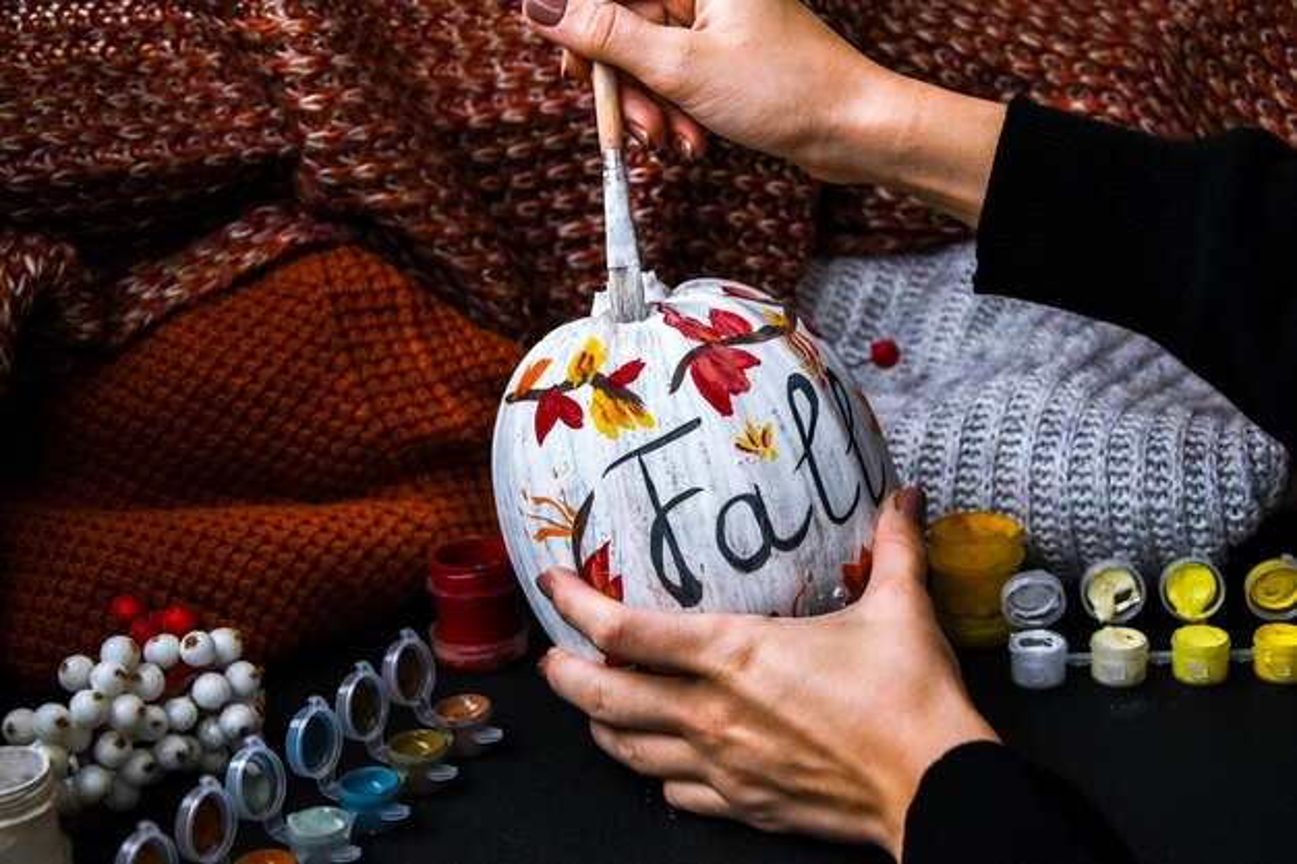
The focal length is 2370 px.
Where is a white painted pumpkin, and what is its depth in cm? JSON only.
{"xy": [688, 461], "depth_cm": 76.5}
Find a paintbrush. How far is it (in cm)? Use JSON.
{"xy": [616, 204], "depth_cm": 80.7}
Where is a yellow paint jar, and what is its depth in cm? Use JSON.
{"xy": [972, 574], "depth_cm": 86.6}
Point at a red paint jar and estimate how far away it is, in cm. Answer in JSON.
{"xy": [475, 606], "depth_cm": 87.1}
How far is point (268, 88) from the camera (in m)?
0.931
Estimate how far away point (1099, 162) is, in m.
0.823
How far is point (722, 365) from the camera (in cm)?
77.8
